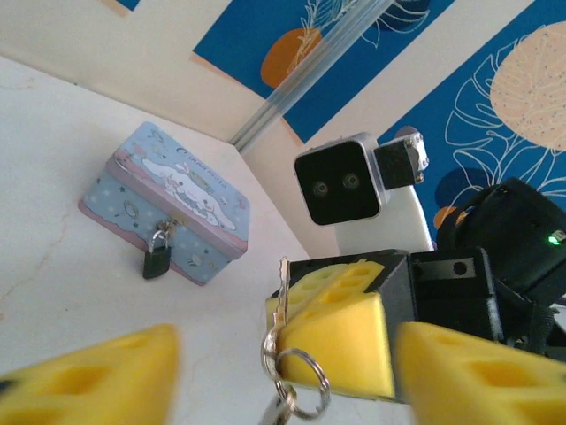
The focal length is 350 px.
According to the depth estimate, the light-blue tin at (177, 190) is 15 in from the camera.
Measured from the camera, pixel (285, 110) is 34 in away.
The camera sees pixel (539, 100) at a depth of 24 in.
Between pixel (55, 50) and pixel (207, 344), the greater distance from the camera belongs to pixel (55, 50).
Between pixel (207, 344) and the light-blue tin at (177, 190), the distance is 7 in.
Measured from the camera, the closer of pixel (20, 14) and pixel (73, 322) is pixel (73, 322).
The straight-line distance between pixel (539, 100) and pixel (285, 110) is 20 in.
